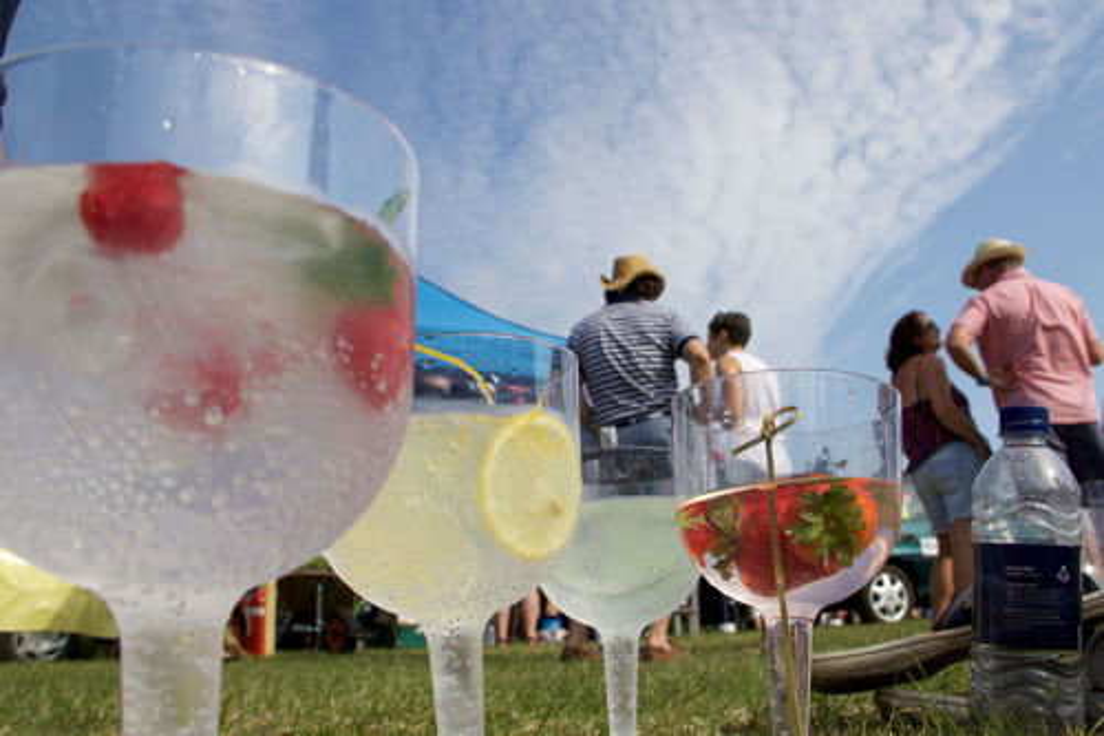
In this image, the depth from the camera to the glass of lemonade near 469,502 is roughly 0.460 metres.
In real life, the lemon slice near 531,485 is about 0.059 metres long.
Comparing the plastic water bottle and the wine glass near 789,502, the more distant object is the plastic water bottle.
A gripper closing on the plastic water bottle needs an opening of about 0.063 metres.
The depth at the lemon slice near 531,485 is 0.474 metres.
